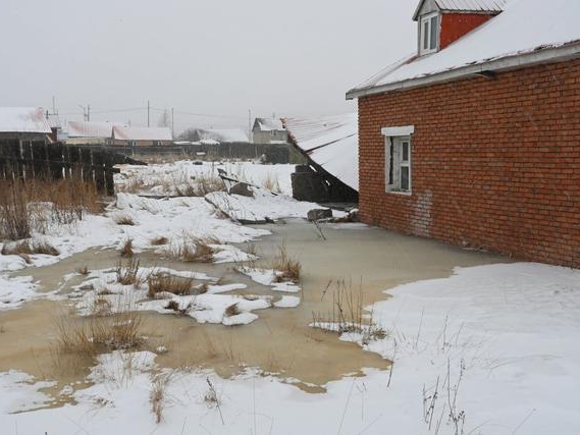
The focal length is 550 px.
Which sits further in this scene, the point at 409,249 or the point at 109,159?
the point at 109,159

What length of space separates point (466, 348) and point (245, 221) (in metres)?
8.57

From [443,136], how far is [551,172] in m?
2.58

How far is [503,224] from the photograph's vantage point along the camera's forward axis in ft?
27.8

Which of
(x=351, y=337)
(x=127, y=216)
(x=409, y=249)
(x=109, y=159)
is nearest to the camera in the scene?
(x=351, y=337)

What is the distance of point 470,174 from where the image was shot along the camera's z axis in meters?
9.18

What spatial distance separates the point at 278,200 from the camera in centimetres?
1595

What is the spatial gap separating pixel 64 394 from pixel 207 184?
13.8 metres

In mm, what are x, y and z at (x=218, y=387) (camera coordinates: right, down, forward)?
(-484, 1154, 3728)

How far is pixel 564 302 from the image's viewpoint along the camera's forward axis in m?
5.60

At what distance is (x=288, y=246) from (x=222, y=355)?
5.31 metres

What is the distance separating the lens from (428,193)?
10.4m

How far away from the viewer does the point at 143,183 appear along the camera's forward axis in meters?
20.6

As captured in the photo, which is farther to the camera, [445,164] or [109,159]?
[109,159]

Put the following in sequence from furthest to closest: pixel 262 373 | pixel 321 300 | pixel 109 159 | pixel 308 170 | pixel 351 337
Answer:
pixel 308 170
pixel 109 159
pixel 321 300
pixel 351 337
pixel 262 373

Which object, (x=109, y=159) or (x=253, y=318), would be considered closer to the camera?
(x=253, y=318)

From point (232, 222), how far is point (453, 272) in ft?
20.3

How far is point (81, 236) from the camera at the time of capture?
31.5 feet

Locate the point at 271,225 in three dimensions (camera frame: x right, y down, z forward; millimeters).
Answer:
(-414, 184, 12412)

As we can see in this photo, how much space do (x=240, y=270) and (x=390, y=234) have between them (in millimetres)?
4501

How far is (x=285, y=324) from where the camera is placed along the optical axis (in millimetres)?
5176

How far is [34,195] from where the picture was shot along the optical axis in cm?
1056

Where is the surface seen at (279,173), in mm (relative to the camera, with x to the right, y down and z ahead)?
(-560, -2405, 30217)
